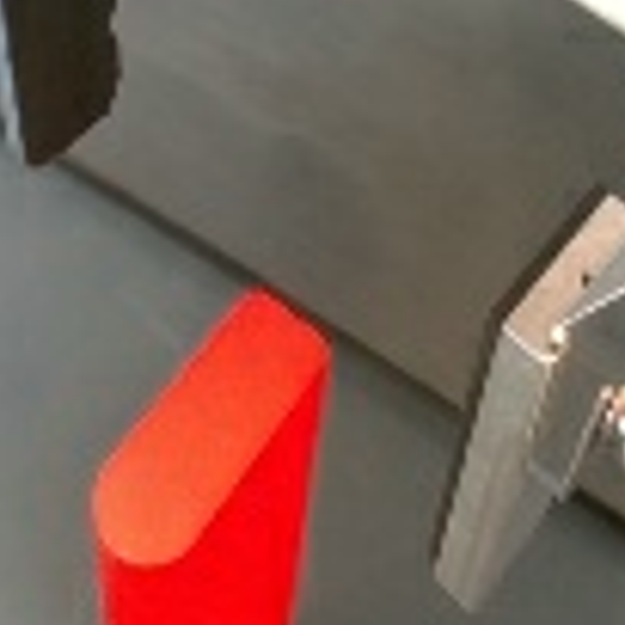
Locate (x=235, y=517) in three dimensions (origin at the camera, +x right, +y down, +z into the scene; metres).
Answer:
(-0.014, 0.028, 0.171)

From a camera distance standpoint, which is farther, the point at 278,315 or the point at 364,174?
the point at 364,174

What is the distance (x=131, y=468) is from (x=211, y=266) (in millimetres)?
173

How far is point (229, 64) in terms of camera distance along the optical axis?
1.067 ft

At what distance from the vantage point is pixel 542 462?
12.7 centimetres

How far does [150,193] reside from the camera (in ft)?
1.097

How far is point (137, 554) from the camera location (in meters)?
0.154

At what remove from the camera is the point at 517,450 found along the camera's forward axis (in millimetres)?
128

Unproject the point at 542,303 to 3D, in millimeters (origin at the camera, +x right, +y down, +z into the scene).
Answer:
(28, 0, 124)

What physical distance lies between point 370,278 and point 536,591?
0.088 metres

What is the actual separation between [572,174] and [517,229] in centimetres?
1.9

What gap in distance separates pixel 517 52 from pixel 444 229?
0.043 meters

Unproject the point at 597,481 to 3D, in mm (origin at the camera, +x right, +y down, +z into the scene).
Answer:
(83, 38, 290)

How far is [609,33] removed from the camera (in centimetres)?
29.1

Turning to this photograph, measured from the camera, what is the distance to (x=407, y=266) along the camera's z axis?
0.307m

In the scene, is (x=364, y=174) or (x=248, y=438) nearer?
(x=248, y=438)

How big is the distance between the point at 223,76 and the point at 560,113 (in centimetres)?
10.7

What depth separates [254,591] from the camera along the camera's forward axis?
0.653 ft

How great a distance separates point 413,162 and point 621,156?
59 mm

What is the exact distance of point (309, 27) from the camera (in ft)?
1.039
